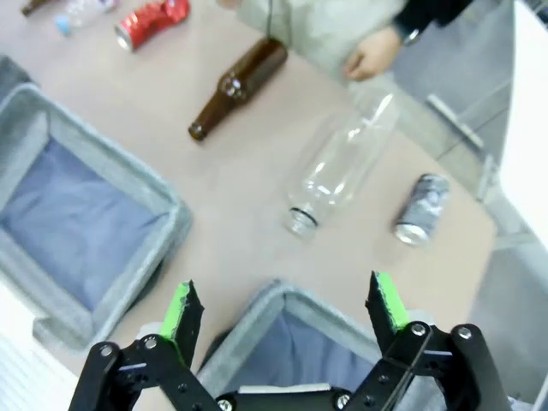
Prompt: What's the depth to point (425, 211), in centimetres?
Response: ~42.0 cm

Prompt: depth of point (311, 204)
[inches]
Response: ~16.8 in

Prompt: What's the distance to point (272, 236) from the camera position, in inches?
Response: ~16.3 in

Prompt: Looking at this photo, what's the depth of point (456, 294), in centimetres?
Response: ~45.4 cm

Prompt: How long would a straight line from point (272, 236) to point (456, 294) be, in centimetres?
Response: ~32.9 cm

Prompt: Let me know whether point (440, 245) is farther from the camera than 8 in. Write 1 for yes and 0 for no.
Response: 1

